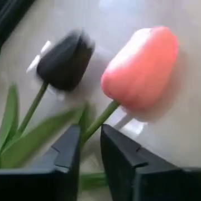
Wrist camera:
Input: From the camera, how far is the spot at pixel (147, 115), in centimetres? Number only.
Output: 10
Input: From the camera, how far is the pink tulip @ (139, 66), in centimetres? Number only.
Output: 10
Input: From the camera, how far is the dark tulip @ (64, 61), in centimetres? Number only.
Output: 11
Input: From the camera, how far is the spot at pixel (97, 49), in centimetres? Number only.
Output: 13
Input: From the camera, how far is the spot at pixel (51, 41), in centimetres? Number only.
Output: 16
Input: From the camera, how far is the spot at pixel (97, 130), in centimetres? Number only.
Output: 12
